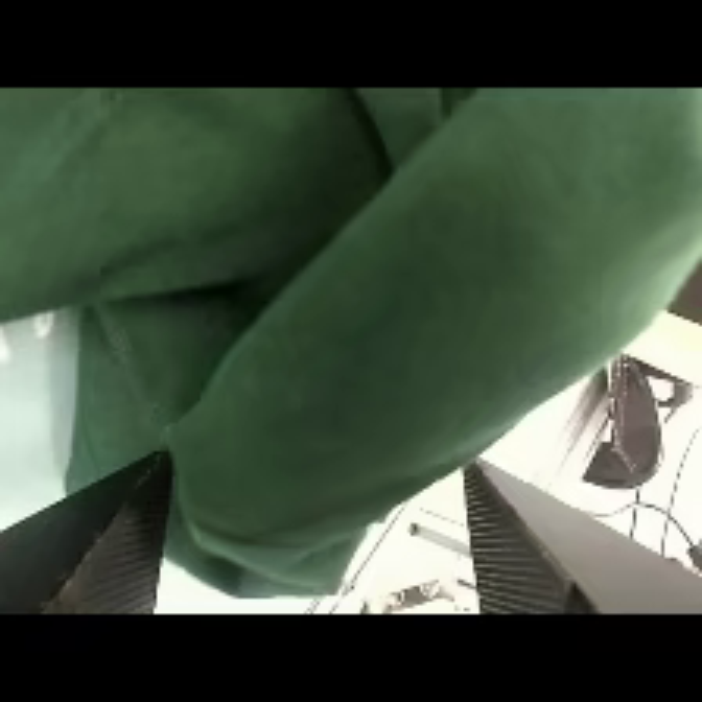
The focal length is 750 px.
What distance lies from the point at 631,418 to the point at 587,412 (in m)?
0.032

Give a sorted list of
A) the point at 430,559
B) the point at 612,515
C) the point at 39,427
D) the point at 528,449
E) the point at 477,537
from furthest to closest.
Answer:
the point at 612,515 → the point at 528,449 → the point at 430,559 → the point at 39,427 → the point at 477,537

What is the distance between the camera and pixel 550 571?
0.085 m

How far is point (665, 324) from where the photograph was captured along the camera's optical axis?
389 mm

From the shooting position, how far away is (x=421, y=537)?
33.6 centimetres

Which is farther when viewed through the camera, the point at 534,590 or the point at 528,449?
the point at 528,449

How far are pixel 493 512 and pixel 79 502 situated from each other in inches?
2.23

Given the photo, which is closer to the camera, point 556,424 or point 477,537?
point 477,537

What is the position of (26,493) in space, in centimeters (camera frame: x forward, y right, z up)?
(19.7, -7.8, -3.4)

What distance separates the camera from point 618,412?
50.9 cm

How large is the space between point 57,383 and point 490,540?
0.131 m

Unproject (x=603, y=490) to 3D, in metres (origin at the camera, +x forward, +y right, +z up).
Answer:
(0.589, 0.216, -0.100)

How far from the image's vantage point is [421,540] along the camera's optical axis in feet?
1.099

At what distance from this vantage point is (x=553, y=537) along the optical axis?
89mm

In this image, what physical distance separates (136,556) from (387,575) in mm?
240

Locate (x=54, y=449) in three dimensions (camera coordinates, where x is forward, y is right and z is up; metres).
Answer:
(0.201, -0.073, -0.023)

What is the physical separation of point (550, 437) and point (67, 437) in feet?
1.169

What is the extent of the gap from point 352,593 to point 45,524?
24.9cm

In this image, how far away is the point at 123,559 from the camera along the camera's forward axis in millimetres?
98

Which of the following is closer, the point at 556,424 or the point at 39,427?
the point at 39,427

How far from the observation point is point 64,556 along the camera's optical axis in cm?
8.4

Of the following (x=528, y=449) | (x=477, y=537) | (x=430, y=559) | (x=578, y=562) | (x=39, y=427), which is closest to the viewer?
(x=578, y=562)

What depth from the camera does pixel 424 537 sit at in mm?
336
